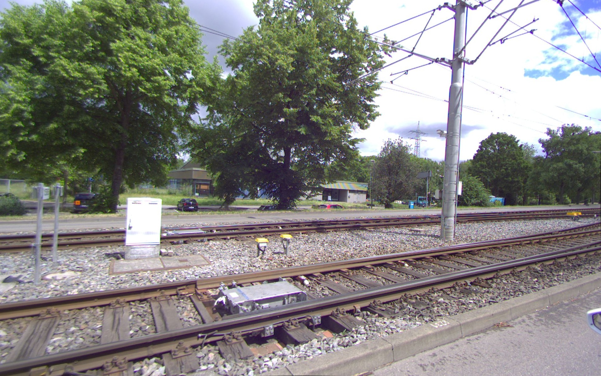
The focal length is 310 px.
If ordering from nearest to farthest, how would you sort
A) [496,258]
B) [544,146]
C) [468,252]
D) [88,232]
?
[496,258], [468,252], [88,232], [544,146]

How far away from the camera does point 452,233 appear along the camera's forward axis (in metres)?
9.91

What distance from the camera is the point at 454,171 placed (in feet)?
31.9

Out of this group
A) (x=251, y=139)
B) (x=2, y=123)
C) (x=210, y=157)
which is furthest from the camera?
(x=251, y=139)

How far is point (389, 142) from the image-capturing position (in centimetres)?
3364

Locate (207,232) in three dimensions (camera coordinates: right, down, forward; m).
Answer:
(-2.60, 1.11, 8.43)

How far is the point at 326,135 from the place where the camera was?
16.7m

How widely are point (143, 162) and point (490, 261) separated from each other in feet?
52.3

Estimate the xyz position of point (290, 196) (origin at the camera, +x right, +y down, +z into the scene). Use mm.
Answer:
(-806, 399, 20339)

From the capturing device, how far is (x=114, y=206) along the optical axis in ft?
50.4

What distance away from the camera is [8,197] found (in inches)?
714

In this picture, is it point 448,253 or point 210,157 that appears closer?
point 448,253

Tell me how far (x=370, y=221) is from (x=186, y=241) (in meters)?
6.80

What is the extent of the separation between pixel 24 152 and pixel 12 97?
94.7 inches

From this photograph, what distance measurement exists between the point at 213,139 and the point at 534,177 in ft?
158

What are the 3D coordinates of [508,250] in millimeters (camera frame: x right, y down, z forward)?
(5242, 1473, 7863)

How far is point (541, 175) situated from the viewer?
136 ft

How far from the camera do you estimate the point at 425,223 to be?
511 inches

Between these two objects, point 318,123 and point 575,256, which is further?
point 318,123

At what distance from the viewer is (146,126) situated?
18.3m

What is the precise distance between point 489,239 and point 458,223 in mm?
4563

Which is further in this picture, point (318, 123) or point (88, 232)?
point (318, 123)

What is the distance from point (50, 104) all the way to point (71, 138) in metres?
1.45
